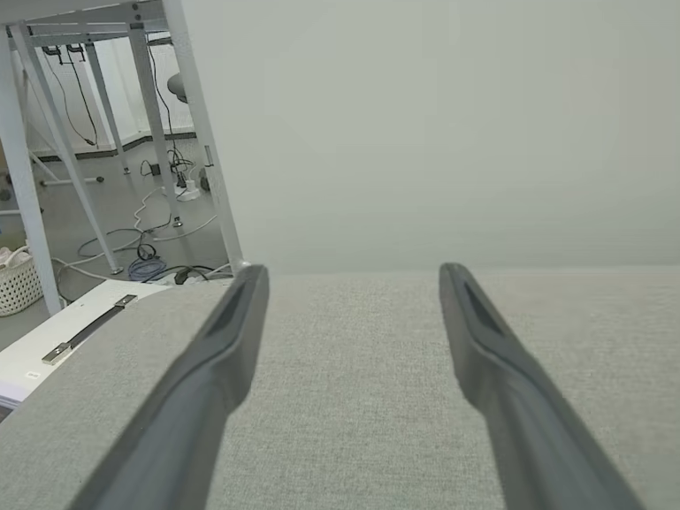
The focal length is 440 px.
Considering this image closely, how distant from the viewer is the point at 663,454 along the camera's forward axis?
235mm

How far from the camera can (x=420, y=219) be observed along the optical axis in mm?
675

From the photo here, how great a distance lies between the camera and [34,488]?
0.902 feet

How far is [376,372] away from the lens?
318 mm

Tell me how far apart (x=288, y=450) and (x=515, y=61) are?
0.53 m

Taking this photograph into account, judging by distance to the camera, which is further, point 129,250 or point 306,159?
point 129,250

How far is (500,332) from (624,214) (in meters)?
0.66

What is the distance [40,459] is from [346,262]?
513 mm

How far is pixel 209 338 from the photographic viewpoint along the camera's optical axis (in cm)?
8.2

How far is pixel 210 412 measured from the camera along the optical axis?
7.3 centimetres

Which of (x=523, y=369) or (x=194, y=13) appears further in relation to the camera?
(x=194, y=13)

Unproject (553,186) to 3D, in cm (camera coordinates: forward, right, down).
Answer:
(61.3, 30.3, -9.9)

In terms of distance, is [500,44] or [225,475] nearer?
[225,475]

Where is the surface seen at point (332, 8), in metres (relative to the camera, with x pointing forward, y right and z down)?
(0.548, -0.010, -0.320)

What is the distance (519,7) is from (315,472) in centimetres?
55.0

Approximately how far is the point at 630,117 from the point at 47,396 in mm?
723

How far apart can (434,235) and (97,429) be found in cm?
52.2

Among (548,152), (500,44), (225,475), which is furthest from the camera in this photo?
(548,152)

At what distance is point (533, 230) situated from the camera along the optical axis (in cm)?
65.0

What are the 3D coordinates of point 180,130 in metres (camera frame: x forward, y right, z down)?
(2.896, -1.084, -0.852)

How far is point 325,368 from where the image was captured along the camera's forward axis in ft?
1.09

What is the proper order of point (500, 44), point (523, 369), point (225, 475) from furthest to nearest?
point (500, 44) > point (225, 475) > point (523, 369)

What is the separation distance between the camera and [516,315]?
36.1 cm
